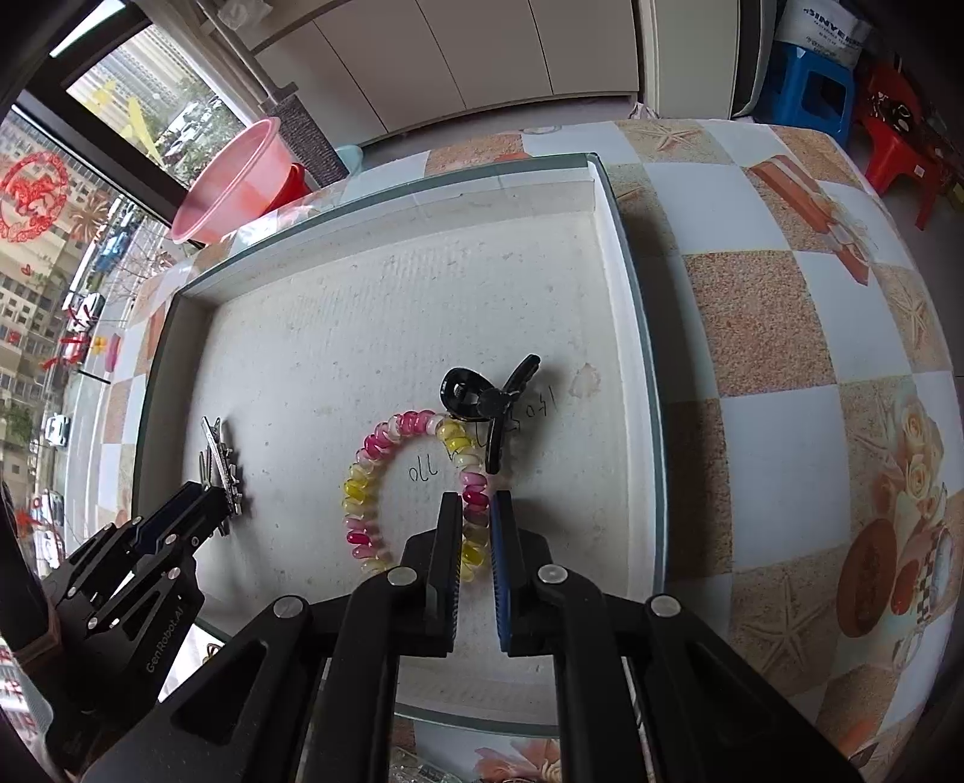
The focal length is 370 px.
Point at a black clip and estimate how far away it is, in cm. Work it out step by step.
Position in the image: (470, 398)
Edge pixels: (441, 387), (509, 413)
Apparent size = √((509 − 441)² + (413 − 387)²) = 73 px
Actual size ≈ 2.6 cm
Distance = focal length × actual size / apparent size = 370 × 2.6 / 73 = 13.2 cm
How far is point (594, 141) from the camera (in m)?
0.169
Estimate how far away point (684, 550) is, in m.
0.110
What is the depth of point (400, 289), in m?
0.170
